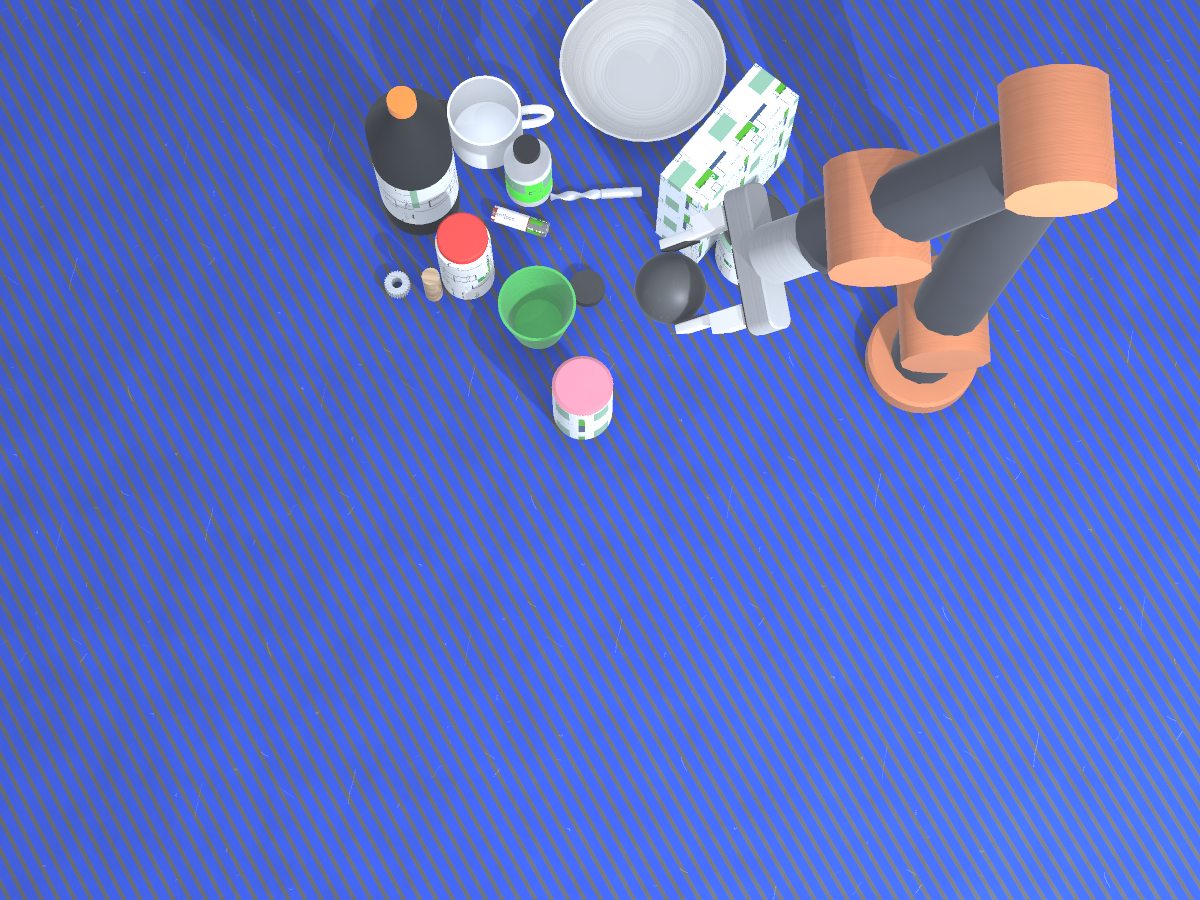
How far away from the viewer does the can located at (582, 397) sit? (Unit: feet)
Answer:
~8.5ft.
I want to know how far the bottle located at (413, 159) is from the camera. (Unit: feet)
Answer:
~8.2ft.
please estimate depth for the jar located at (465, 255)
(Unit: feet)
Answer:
~8.5ft.
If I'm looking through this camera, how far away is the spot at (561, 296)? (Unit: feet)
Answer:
~8.8ft.
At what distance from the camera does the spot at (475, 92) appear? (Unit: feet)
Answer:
~9.0ft.
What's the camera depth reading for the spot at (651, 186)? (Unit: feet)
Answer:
~9.1ft.
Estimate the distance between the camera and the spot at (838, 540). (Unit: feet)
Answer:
~8.8ft.
